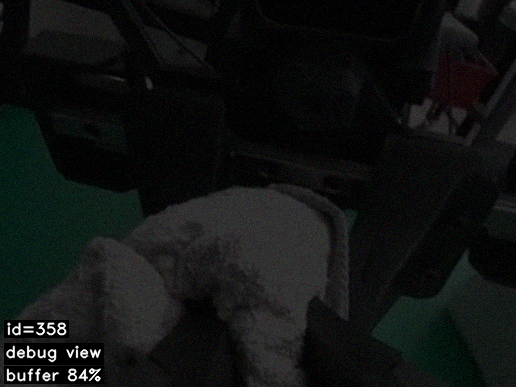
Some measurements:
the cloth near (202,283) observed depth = 96 millimeters
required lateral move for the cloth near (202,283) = left
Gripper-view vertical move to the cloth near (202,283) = up
